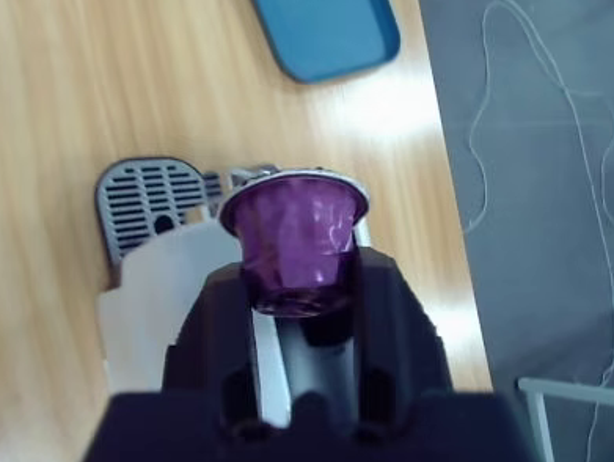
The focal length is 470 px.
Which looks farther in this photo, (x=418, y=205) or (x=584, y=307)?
(x=584, y=307)

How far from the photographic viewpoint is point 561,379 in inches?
71.06

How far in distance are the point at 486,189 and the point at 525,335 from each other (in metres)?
0.57

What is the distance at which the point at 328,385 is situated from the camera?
0.18 m

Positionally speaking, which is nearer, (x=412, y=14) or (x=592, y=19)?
(x=412, y=14)

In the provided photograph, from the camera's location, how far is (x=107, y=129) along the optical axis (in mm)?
371

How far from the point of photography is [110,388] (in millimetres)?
331

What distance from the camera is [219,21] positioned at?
0.45 metres

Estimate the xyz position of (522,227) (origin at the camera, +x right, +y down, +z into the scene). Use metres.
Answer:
(0.831, -0.014, 1.811)

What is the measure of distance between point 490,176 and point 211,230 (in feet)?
5.71

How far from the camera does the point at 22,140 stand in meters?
0.34

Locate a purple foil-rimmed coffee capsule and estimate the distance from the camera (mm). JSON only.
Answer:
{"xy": [297, 242], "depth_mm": 115}

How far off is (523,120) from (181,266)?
2006mm

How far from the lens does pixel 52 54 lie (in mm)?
360

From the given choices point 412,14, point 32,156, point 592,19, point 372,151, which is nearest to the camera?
point 32,156

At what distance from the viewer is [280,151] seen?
1.495ft

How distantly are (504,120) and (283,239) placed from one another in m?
1.94

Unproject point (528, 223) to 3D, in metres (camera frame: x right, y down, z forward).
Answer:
(0.865, -0.026, 1.834)
